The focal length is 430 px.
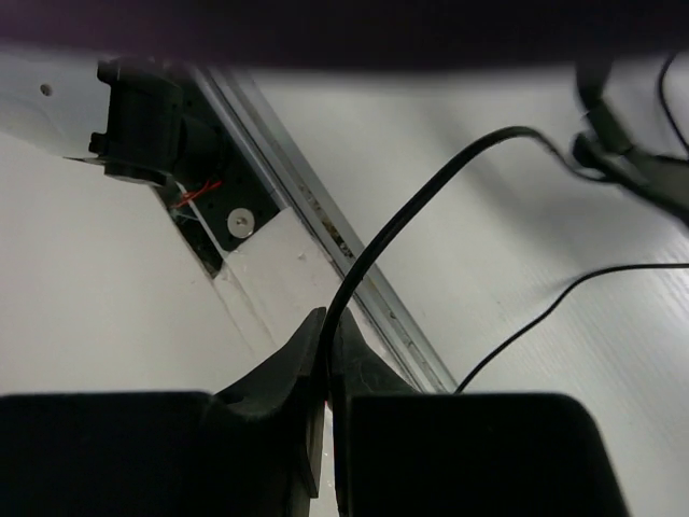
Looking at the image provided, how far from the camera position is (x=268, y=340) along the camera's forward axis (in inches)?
16.40

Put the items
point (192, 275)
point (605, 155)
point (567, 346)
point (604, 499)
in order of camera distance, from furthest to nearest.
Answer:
point (192, 275) > point (567, 346) > point (605, 155) > point (604, 499)

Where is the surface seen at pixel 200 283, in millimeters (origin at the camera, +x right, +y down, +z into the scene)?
(-153, 23, 445)

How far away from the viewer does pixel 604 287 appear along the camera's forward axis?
1.052 ft

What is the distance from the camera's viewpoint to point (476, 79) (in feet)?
1.139

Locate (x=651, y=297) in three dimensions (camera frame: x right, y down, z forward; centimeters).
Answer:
(22.6, 2.7, 31.1)

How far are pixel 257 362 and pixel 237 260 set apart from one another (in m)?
0.104

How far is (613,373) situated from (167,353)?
42.1cm

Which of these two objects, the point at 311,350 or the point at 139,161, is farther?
the point at 139,161

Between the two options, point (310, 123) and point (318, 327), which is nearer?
point (318, 327)

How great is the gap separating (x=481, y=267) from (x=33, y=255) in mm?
521

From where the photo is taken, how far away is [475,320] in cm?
35.2

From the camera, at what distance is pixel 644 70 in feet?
1.014

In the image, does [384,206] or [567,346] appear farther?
[384,206]

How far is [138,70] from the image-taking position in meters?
0.289

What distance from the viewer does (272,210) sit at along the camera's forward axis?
40.3cm

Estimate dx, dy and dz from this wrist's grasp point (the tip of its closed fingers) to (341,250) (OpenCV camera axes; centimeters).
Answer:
(0.1, -2.9, 24.1)

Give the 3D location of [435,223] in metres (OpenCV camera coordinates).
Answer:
(0.075, -0.032, 0.361)

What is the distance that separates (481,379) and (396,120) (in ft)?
0.759

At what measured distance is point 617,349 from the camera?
31.9 cm

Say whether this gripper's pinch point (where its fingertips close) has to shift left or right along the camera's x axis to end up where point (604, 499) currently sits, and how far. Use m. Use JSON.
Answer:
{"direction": "right", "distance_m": 0.023}

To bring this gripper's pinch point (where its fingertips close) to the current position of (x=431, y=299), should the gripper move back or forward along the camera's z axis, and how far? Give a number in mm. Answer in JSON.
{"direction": "forward", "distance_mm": 214}

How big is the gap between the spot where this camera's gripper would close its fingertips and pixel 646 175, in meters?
0.156

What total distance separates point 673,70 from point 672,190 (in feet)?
0.607

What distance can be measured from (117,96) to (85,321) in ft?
1.047

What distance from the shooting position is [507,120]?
340mm

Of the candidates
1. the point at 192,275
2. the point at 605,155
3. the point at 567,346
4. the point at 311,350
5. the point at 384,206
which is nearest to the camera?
the point at 311,350
